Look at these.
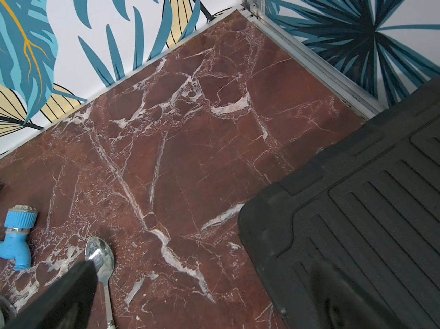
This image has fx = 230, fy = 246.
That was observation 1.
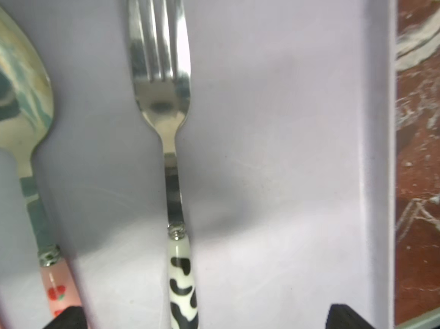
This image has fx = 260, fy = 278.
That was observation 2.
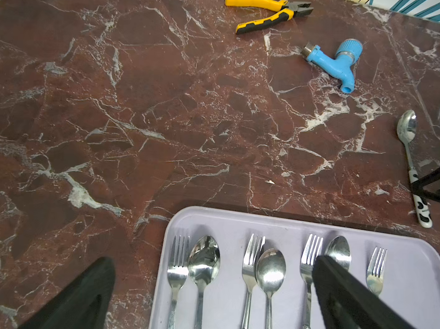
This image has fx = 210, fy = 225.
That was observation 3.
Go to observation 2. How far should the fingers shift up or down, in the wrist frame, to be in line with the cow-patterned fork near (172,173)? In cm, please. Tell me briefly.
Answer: Approximately 3.4cm up.
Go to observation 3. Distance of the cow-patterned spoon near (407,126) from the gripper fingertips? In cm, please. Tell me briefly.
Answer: My estimate: 42.5cm.
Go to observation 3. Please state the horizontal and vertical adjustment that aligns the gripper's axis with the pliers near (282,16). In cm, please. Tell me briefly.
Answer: Jog 13.0cm right and 11.3cm up.
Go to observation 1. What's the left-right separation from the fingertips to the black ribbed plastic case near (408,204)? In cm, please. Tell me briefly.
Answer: 16.4cm right.
